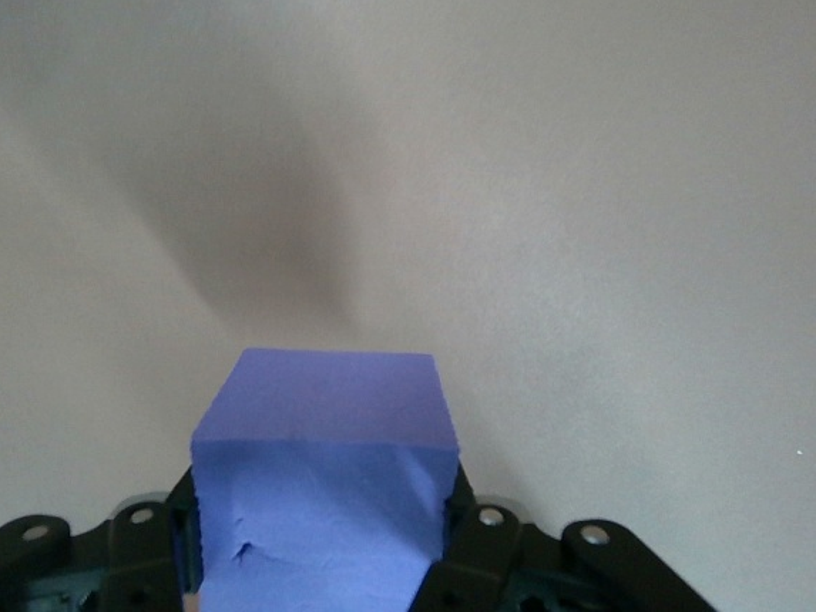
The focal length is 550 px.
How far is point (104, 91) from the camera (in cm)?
23.6
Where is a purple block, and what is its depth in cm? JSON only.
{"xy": [326, 449], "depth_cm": 11.9}
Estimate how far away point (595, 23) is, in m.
0.223
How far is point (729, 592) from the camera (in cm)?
31.2
